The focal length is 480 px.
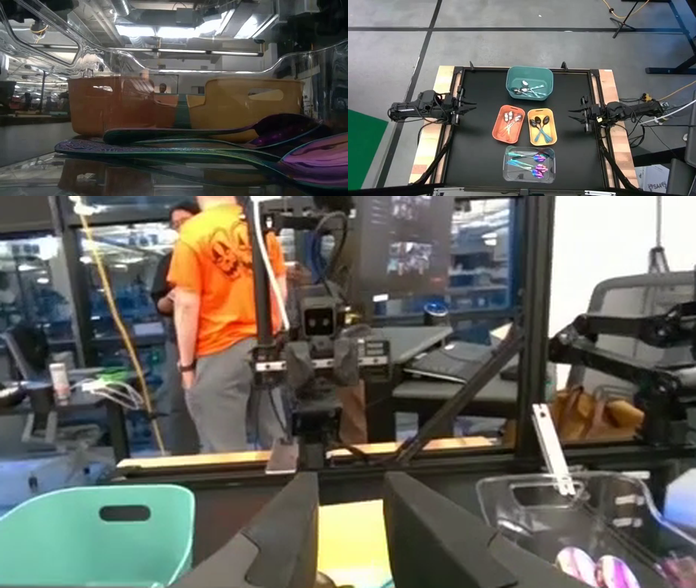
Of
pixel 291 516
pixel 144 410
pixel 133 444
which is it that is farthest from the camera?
pixel 133 444

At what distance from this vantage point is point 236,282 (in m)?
1.700

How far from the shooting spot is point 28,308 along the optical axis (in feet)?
11.075

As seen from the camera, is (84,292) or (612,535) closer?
(612,535)

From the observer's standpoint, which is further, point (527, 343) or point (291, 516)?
point (527, 343)

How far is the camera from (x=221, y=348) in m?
1.762

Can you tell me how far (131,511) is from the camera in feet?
1.685

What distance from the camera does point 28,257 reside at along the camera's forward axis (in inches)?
130.85

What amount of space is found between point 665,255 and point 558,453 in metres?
3.241

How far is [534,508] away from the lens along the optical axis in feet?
1.802

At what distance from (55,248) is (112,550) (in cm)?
361.8

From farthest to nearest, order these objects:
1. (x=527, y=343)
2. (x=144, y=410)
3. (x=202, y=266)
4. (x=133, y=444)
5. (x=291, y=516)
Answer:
1. (x=133, y=444)
2. (x=144, y=410)
3. (x=202, y=266)
4. (x=527, y=343)
5. (x=291, y=516)

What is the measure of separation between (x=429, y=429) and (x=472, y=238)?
3223 millimetres

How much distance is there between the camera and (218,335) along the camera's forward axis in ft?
5.708

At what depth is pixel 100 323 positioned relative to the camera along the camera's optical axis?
11.354ft

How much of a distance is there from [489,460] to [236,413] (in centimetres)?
122.8

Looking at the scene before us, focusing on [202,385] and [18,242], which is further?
[18,242]

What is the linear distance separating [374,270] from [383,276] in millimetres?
52

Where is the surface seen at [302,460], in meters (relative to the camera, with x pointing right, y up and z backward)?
(-0.080, -0.118, -0.815)

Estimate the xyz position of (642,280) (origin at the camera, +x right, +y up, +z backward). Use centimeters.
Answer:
(77.6, 29.2, -135.2)

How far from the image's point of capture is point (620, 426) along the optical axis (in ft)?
4.239

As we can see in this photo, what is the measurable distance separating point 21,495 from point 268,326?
2.514 meters

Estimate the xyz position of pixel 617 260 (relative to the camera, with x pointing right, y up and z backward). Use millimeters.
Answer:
(1809, 887, -3442)
